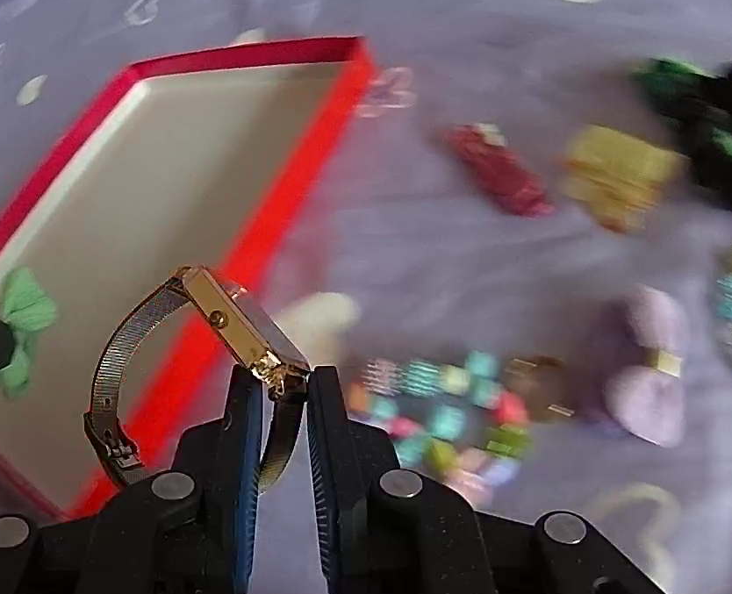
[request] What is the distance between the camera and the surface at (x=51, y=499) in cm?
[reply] 20.3
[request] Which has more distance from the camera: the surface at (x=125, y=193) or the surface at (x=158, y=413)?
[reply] surface at (x=125, y=193)
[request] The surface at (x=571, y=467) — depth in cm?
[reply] 15.7
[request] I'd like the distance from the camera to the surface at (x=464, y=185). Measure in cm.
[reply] 23.4
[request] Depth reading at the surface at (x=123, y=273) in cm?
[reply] 27.3
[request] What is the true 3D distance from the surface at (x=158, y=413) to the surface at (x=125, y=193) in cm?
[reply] 18.1
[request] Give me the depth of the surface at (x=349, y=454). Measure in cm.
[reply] 8.6
